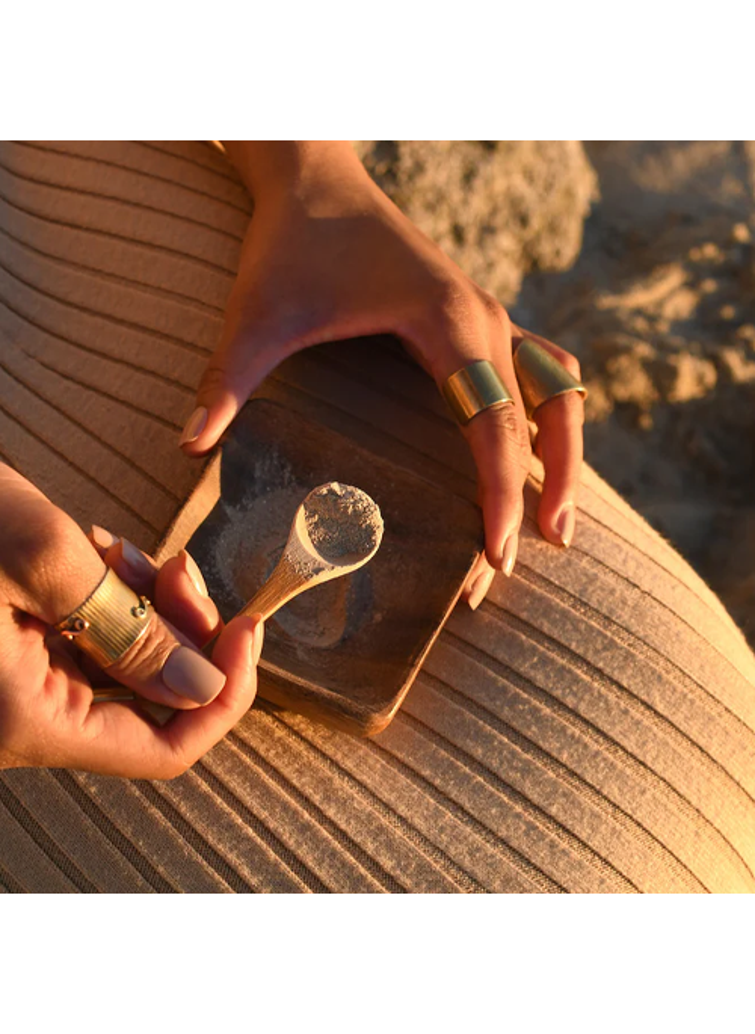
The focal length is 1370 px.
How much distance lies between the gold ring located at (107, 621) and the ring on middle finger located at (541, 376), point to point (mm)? 185
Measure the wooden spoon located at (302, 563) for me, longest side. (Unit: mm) 109
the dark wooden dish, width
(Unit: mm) 111
